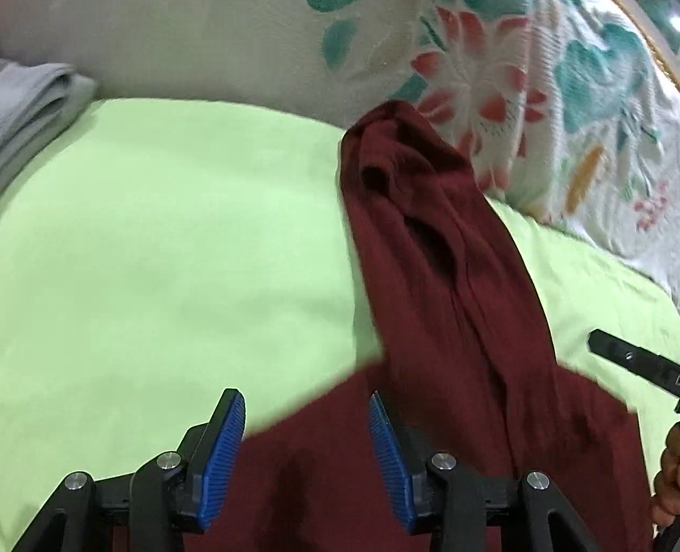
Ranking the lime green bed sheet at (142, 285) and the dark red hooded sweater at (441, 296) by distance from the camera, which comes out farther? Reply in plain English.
I think the dark red hooded sweater.
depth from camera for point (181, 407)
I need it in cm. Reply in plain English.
Approximately 15.0 cm.
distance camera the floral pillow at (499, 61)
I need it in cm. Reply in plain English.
That's 25.5 cm.
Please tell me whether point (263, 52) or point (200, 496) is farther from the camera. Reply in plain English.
point (263, 52)
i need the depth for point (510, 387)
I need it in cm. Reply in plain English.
22.3 cm.
